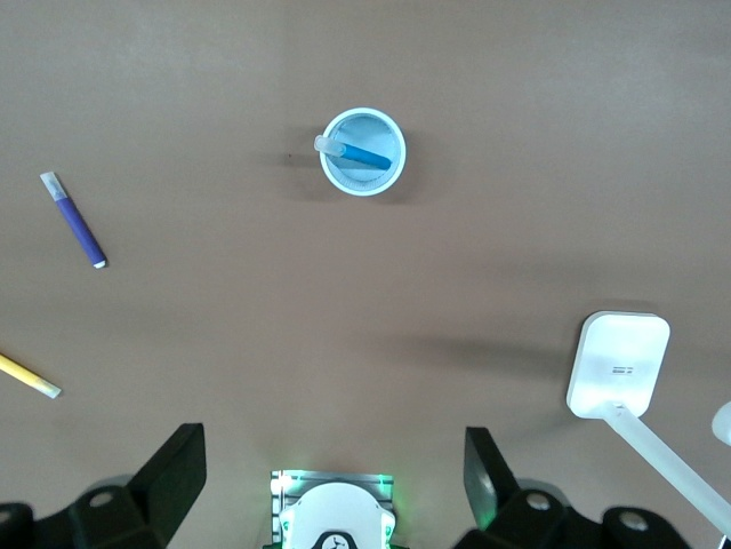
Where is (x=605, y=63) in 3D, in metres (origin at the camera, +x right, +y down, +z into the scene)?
(0.287, -0.257, 0.529)

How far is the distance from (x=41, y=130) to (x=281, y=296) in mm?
364

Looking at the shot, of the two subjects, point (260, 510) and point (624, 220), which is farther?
point (260, 510)

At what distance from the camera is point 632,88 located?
0.537 m

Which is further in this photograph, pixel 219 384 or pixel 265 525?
pixel 265 525

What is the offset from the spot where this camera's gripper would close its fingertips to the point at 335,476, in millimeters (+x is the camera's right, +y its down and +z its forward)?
(-42, 262, 546)

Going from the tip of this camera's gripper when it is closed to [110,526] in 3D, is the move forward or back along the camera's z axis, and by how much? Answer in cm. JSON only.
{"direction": "back", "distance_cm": 6.8}

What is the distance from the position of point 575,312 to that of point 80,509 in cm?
63.7

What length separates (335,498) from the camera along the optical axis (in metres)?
0.678

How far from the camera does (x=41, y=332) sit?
0.632 meters

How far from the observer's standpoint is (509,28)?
0.517 meters

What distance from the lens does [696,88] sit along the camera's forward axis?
53.8cm

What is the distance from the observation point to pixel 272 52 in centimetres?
52.3

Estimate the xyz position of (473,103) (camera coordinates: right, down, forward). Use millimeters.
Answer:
(129, -212, 542)

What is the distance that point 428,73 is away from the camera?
0.531m

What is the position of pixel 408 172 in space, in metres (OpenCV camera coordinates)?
(0.051, -0.133, 0.567)

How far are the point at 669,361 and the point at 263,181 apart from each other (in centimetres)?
64.0

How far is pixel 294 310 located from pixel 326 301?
4.7 cm

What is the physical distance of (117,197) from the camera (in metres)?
0.574

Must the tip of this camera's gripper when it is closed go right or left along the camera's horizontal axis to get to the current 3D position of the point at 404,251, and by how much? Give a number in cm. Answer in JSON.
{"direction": "right", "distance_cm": 6.0}

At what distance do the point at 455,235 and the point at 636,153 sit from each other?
0.251m

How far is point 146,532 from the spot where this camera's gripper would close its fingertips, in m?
0.082

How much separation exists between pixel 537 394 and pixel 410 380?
19.4 centimetres

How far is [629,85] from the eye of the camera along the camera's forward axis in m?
0.536

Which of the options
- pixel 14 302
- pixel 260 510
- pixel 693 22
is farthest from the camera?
pixel 260 510

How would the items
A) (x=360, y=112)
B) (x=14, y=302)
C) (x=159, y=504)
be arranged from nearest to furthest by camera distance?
(x=159, y=504)
(x=360, y=112)
(x=14, y=302)
